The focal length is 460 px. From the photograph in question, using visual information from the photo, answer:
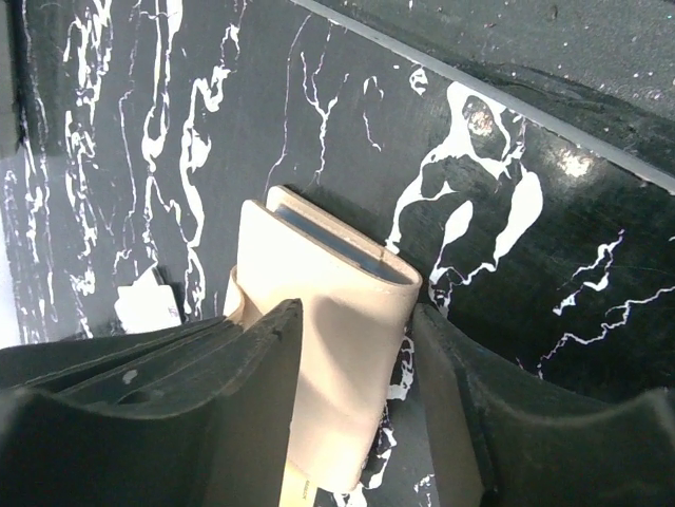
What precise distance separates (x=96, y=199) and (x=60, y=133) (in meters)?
0.064

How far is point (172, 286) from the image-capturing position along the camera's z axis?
279 millimetres

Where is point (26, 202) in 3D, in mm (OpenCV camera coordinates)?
(-304, -50, 463)

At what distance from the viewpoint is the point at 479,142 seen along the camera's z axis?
0.122 metres

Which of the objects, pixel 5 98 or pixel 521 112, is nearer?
pixel 521 112

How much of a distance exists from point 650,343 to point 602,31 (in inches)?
3.06

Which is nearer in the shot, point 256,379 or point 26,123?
point 256,379

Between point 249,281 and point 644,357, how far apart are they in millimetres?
131

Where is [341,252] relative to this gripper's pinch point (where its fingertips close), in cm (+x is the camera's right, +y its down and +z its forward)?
(-0.5, -1.9, 0.3)

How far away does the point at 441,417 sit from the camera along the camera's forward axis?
0.301 feet

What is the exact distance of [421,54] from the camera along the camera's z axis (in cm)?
13.9

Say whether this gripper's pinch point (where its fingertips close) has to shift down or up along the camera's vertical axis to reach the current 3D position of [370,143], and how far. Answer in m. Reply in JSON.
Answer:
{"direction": "up", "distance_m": 0.055}

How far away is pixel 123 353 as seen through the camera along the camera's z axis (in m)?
0.146

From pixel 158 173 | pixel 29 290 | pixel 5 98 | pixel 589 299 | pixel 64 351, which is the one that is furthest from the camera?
pixel 29 290

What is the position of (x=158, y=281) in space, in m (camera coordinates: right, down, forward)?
(-0.108, 0.017, 0.283)

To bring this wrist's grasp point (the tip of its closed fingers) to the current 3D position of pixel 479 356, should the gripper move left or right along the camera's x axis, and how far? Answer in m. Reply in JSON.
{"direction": "right", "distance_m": 0.024}

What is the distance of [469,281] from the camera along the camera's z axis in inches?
5.30

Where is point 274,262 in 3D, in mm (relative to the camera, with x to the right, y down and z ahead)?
(-22, 3, 165)

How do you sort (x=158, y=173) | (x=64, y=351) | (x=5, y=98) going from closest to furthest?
(x=64, y=351) → (x=158, y=173) → (x=5, y=98)

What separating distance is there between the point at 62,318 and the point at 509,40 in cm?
49.8

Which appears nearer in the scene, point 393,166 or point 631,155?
point 631,155

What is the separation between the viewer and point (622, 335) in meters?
0.108

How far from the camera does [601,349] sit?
11.2 cm

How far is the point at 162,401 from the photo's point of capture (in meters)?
0.072

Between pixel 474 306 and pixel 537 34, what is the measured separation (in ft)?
0.257

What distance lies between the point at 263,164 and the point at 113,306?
23.7cm

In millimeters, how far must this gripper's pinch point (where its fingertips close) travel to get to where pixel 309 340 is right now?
24
